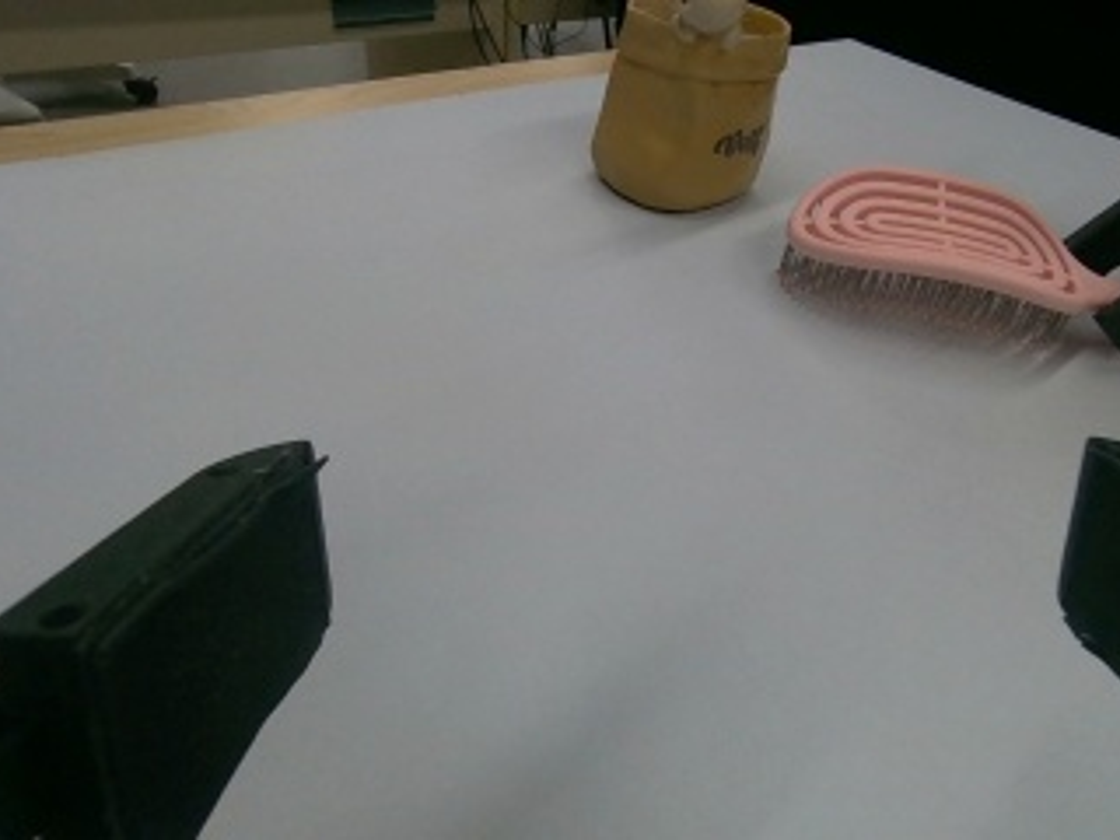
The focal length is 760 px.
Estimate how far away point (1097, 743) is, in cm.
17.2
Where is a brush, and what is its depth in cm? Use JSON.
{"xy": [918, 246], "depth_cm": 28.7}
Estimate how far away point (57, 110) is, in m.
1.69
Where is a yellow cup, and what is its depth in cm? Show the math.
Location: (680, 131)
Edge pixels: (608, 85), (769, 121)
Size in the image = √((769 - 608)² + (121 - 85)²) = 165 px
Actual size ≈ 7.4 cm
Distance from the camera = focal length · actual size / size in the image = 760 · 7.4 / 165 = 34.1 cm
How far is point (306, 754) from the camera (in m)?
0.15
